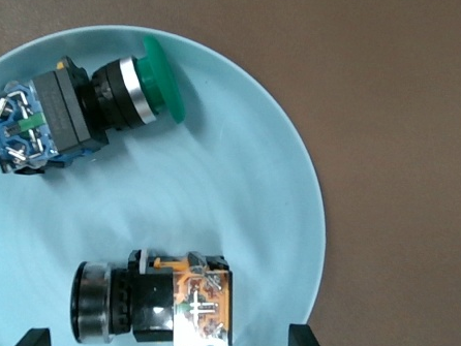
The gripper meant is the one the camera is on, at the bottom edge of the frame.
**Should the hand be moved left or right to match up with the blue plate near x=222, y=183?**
right

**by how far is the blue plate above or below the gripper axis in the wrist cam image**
6.0 cm up

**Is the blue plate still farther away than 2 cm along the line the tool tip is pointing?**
yes

